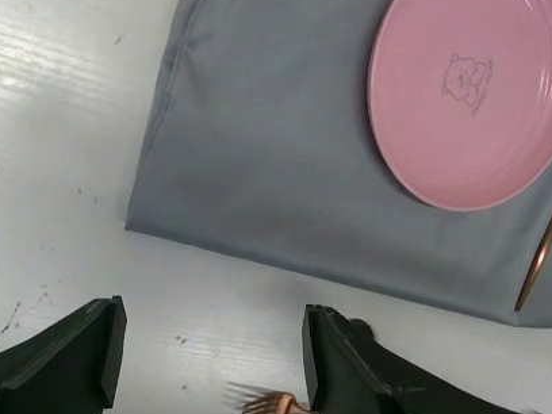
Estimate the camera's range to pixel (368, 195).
About 41.9cm
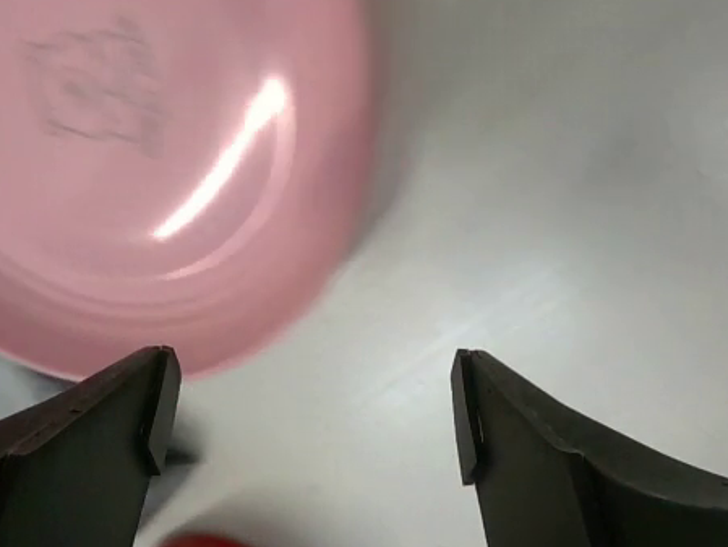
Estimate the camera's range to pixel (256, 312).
About 23.6cm
